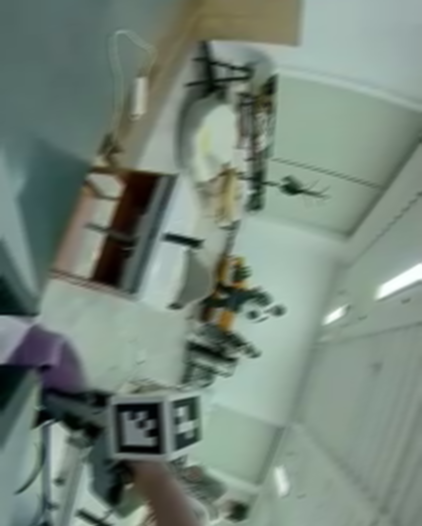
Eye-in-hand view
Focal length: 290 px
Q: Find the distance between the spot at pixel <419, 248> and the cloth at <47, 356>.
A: They're about 13.8 ft apart.
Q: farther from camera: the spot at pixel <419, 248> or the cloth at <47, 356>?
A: I think the spot at pixel <419, 248>.
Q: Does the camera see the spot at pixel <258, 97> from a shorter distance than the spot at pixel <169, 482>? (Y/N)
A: N
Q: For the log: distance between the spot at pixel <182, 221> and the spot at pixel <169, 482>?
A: About 4.3 ft.
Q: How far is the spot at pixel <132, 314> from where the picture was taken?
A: Looks like 9.6 ft.
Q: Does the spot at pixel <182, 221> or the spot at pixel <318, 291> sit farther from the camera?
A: The spot at pixel <318, 291>.
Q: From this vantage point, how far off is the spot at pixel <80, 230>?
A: The depth is 5.5 ft.
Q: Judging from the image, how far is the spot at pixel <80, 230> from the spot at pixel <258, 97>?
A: Estimated: 8.6 ft.
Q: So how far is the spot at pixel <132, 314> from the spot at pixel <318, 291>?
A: I get 12.0 ft.
